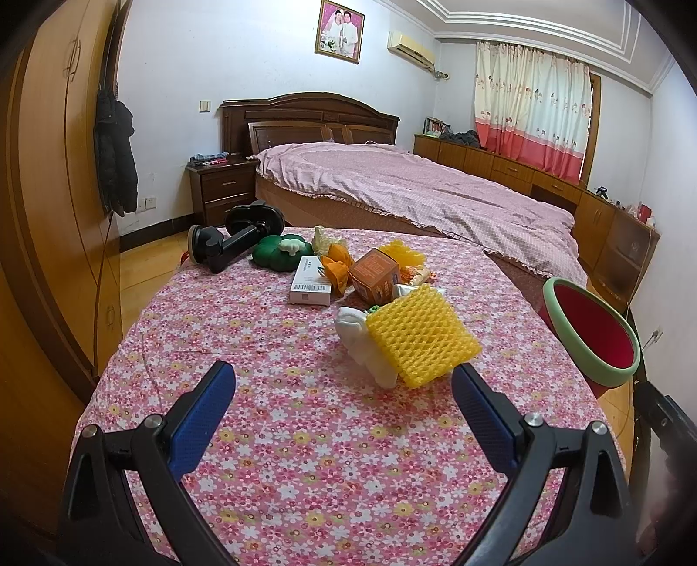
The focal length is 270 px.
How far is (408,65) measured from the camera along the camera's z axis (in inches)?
95.39

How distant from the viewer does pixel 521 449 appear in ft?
0.182

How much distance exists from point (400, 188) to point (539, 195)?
2.235 meters

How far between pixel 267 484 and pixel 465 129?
3940 mm

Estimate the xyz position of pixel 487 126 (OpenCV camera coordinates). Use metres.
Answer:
(1.762, -2.001, 2.528)

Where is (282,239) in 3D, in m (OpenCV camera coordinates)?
(-0.102, -0.080, 0.426)

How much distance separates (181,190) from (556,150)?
3869 mm

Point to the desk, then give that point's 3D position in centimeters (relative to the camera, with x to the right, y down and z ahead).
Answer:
(305,457), at (-3.0, 12.7, 17.0)

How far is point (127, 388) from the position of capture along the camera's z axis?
0.183 meters

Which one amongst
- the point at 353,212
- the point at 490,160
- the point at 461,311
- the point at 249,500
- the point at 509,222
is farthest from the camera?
the point at 490,160

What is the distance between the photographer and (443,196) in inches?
47.34

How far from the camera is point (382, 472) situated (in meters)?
0.161

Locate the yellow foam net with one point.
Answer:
[420,335]

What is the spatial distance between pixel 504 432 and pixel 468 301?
1.053 feet

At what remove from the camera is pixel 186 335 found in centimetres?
25.6

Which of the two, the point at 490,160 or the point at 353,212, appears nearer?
the point at 353,212

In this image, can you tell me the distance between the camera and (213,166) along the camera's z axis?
146.5 centimetres

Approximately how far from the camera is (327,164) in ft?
5.144

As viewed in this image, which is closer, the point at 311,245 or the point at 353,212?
the point at 311,245
